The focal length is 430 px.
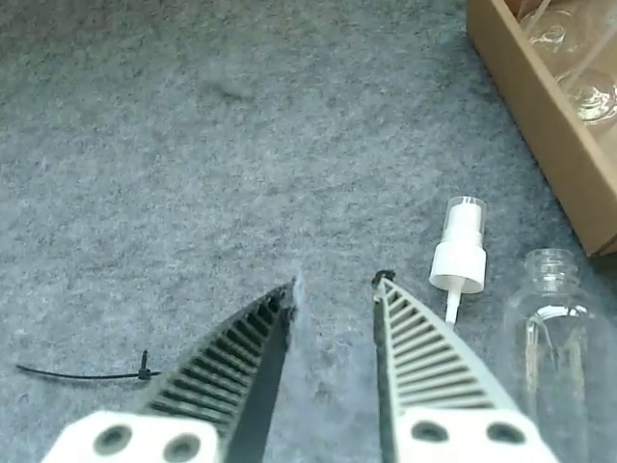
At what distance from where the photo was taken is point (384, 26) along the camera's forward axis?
10.97 inches

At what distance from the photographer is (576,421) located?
0.17 m

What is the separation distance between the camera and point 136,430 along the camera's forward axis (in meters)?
0.08

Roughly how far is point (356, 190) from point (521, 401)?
0.12 m

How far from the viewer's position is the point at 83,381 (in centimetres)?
22.0

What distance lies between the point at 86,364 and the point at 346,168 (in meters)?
0.17

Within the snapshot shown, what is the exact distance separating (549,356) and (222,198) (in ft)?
0.58

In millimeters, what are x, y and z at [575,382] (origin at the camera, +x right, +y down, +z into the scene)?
(110, 62, 179)

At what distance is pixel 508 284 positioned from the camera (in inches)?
7.84

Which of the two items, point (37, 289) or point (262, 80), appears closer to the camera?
point (37, 289)

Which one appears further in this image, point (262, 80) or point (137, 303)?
point (262, 80)

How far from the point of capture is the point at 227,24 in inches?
12.03

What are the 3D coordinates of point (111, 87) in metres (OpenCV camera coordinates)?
(-0.135, -0.098, 0.301)

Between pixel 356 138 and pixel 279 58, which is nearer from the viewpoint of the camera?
pixel 356 138

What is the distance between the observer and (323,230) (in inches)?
8.94

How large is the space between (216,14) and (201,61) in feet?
0.14

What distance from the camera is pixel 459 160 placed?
8.98 inches
